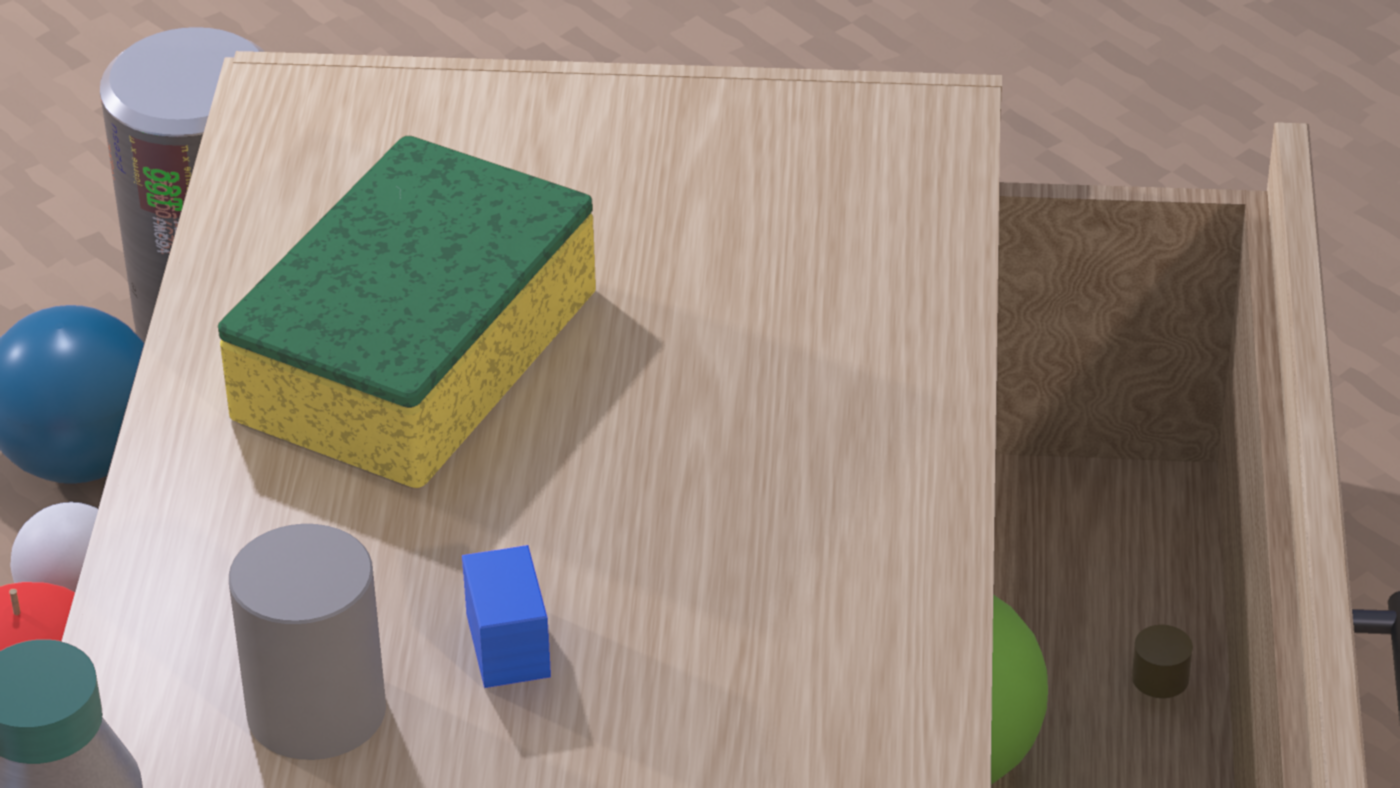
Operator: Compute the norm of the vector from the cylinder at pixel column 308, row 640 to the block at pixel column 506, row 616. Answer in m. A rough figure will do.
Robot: 0.07 m
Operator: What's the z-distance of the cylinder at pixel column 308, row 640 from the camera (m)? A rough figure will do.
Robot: 1.03 m
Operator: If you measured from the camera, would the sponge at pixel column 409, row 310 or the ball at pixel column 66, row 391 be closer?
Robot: the sponge
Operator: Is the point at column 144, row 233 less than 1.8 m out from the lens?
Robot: yes
